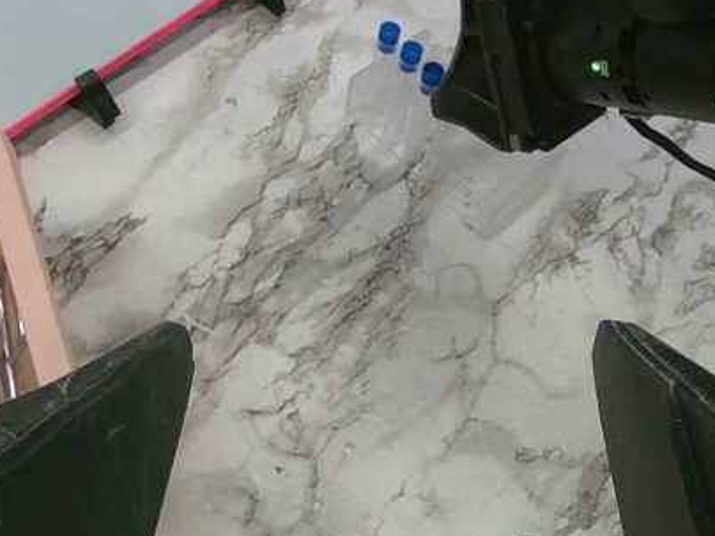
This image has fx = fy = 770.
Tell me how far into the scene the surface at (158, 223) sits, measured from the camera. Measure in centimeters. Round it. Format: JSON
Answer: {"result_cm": 47}
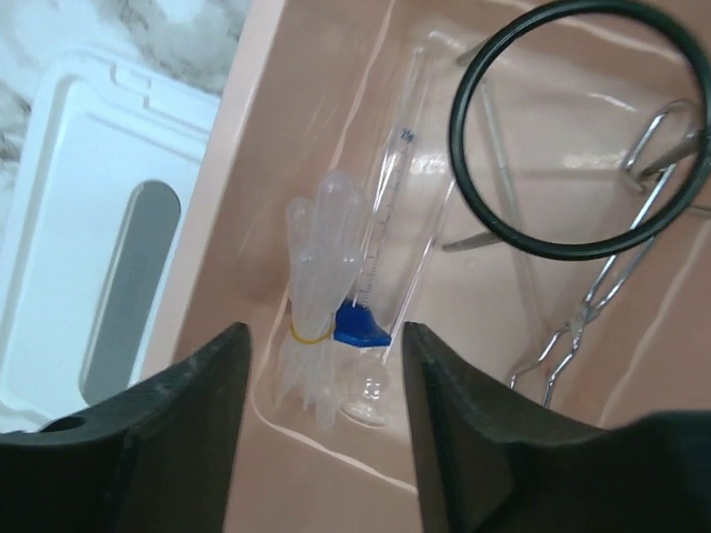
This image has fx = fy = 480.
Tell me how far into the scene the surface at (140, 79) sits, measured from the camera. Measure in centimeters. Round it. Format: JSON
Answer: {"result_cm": 30}
